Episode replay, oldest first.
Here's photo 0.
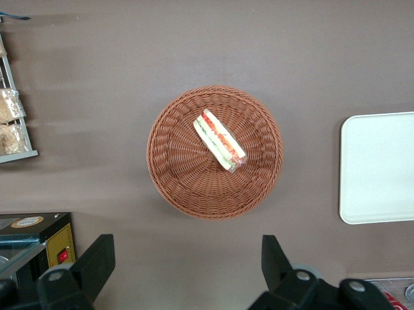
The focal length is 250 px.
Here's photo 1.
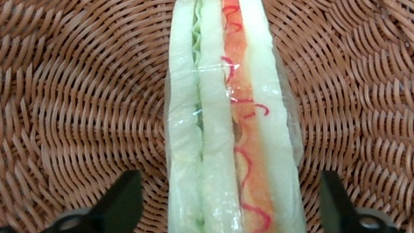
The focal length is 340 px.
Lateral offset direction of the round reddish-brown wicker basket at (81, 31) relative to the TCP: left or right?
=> The answer is left.
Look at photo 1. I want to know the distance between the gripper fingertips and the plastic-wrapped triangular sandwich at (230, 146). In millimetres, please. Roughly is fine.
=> Something like 42mm.
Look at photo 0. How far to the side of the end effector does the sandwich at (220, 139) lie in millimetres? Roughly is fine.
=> Just about 37mm to the right.
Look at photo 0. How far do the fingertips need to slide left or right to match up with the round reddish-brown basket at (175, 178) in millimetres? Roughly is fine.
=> Probably 63mm to the left.
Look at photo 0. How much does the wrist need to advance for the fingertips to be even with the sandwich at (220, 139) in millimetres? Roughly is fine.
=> 339mm ahead.
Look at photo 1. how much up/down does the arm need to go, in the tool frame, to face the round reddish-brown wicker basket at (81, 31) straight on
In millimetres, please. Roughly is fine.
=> Roughly 68mm up.
